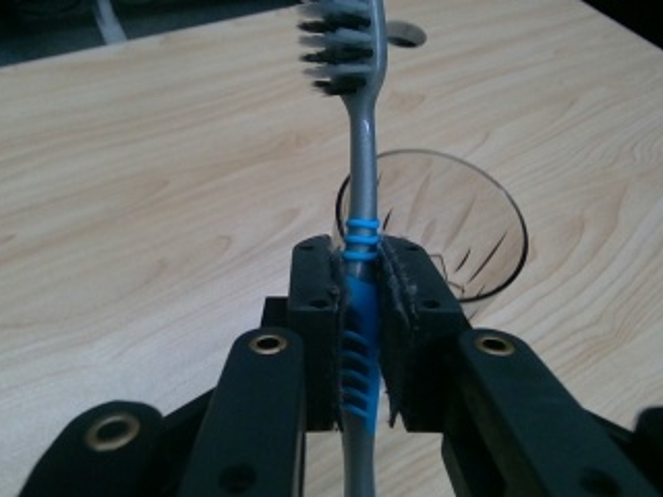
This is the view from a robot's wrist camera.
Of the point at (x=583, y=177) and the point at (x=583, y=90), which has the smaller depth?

point at (x=583, y=177)

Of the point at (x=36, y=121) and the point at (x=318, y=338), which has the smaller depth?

point at (x=318, y=338)

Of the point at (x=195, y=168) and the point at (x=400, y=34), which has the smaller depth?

point at (x=195, y=168)

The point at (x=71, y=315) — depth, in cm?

24.1

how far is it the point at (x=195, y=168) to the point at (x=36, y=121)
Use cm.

12.7

